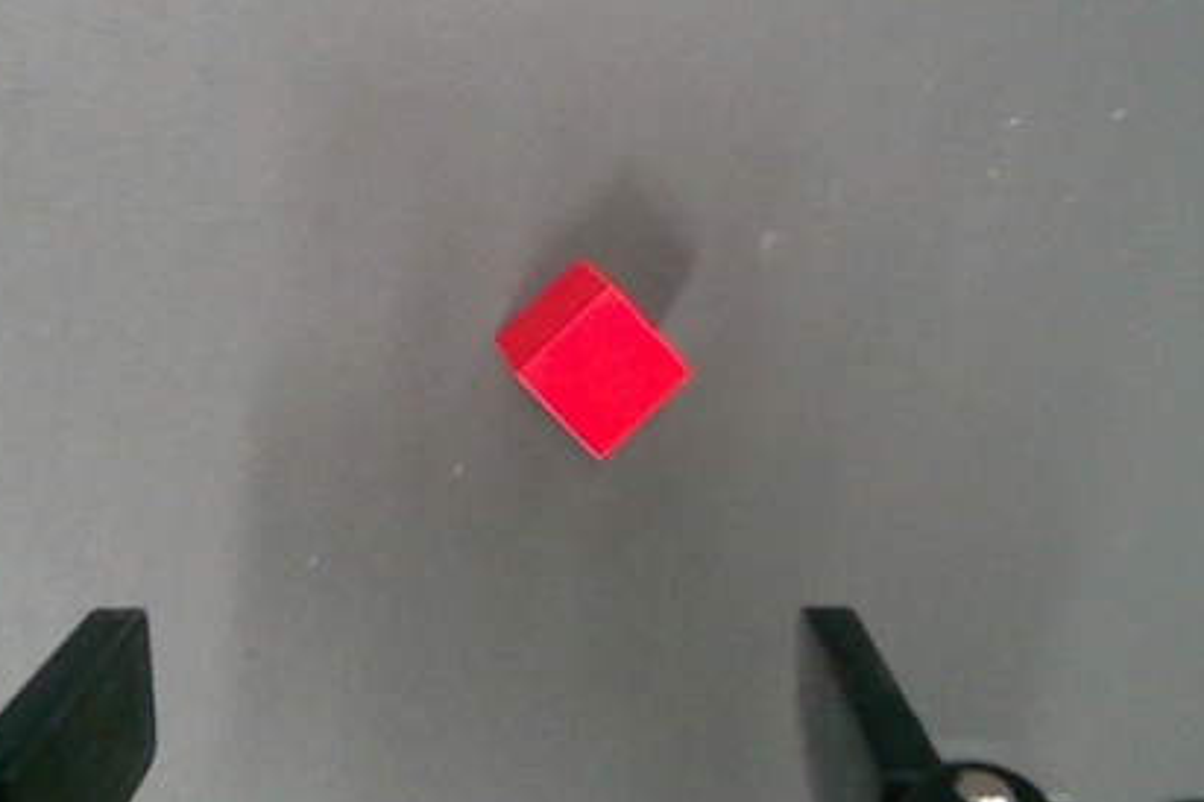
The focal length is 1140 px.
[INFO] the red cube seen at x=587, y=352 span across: 4.6 cm
